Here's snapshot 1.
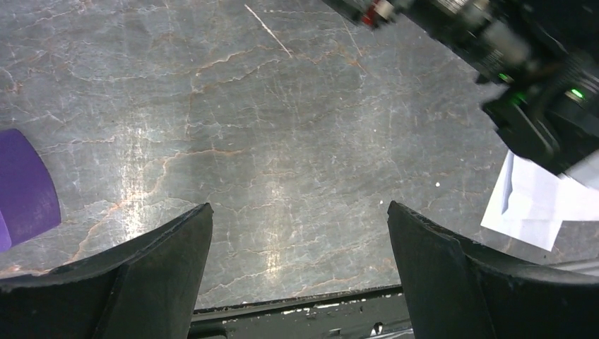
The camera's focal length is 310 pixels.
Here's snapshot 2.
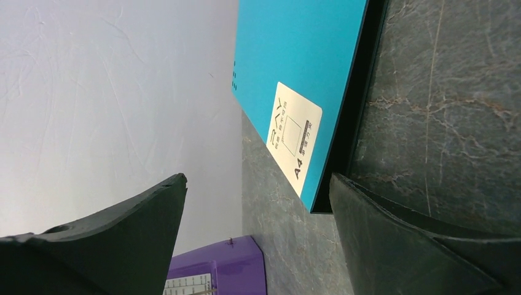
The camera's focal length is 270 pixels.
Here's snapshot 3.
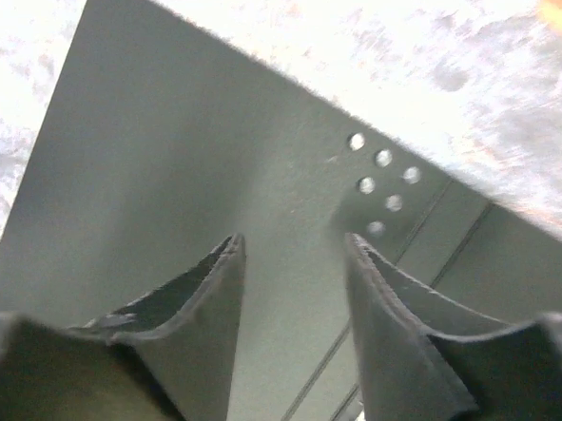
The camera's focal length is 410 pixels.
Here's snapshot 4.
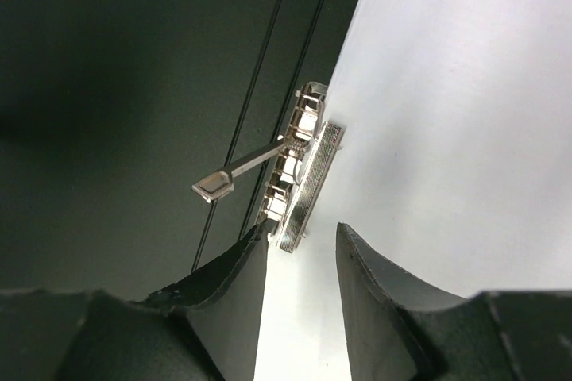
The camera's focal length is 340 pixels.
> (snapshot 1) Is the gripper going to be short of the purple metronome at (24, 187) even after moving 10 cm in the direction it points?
No
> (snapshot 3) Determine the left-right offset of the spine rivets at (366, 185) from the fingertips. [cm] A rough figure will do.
right 3
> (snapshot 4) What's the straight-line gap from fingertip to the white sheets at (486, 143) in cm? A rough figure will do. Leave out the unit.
10
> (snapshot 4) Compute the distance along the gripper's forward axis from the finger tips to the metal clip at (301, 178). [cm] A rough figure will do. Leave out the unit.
4
